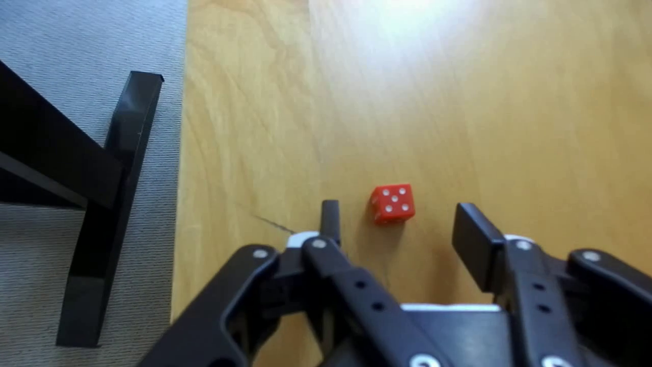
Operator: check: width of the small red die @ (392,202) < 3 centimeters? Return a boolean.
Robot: true
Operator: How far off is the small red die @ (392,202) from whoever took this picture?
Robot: 17.0 centimeters
